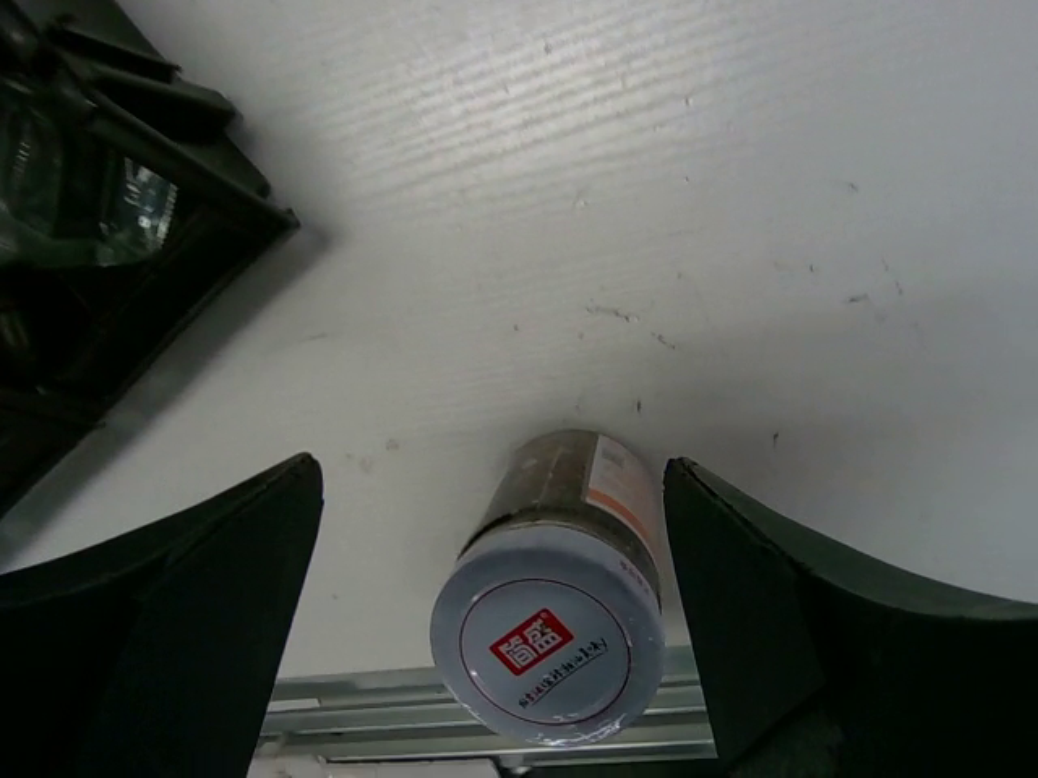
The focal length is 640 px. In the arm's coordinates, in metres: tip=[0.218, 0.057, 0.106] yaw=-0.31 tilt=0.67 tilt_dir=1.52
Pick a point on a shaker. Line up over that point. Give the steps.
Shaker: pixel (557, 592)
Going straight down, the gripper lands at: (552, 381)
Error right in the picture ≈ 0.015 m
Error up in the picture ≈ -0.032 m
Picture right, in the arm's axes = (cos(yaw), sin(yaw)) = (cos(-0.31), sin(-0.31)) = (0.952, -0.305)
Picture up, in the arm's axes = (-sin(yaw), cos(yaw)) = (0.305, 0.952)
Move = error right · picture right + error up · picture up = 0.015 · (0.952, -0.305) + (-0.032) · (0.305, 0.952) = (0.005, -0.035) m
New position = tip + move = (0.218, 0.057) + (0.005, -0.035) = (0.223, 0.022) m
Distance to move = √(0.005² + (-0.035)²) = 0.035 m
Lined up to begin with (within 0.02 m)? 0.035 ≥ 0.02, so no
